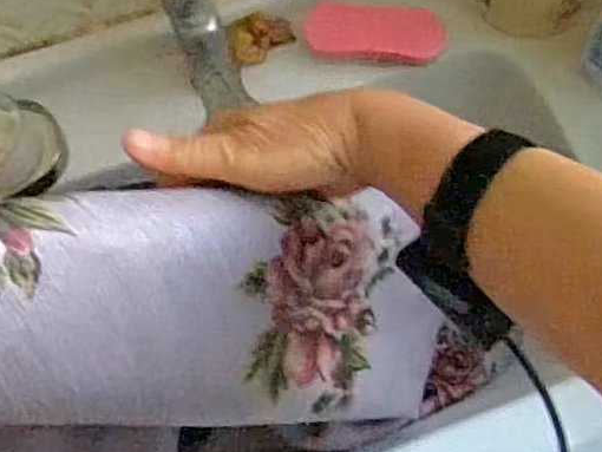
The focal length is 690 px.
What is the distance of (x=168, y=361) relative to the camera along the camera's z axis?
12.47 inches

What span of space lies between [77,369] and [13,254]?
0.06 metres

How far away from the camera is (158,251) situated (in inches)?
11.62

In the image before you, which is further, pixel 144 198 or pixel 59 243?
pixel 144 198

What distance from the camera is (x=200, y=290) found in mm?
318

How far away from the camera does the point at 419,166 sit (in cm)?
30.8

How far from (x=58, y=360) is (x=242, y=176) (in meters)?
0.12

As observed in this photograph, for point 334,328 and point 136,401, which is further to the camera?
point 334,328

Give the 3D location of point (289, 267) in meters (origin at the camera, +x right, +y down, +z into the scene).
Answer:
(-0.005, 0.021, 0.363)

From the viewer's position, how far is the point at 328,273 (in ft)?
1.30

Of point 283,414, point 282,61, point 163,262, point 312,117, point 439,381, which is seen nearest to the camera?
point 163,262

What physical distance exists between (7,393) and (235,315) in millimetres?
110

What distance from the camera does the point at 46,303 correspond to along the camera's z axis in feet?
0.85

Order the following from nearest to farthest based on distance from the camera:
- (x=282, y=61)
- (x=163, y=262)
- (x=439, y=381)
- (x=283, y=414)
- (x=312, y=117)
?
1. (x=163, y=262)
2. (x=312, y=117)
3. (x=283, y=414)
4. (x=439, y=381)
5. (x=282, y=61)

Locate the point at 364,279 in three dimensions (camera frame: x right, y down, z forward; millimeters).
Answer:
(41, 34, 440)

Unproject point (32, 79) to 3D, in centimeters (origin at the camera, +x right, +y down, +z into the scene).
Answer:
(-25.1, -13.8, 65.2)

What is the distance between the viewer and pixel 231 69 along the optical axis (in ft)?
2.08

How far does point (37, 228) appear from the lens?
0.835ft

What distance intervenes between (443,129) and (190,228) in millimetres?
122

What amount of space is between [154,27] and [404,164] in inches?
16.68

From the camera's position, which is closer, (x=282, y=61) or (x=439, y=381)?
(x=439, y=381)

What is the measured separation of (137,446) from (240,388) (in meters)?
0.20

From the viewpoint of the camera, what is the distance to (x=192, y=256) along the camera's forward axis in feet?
1.02
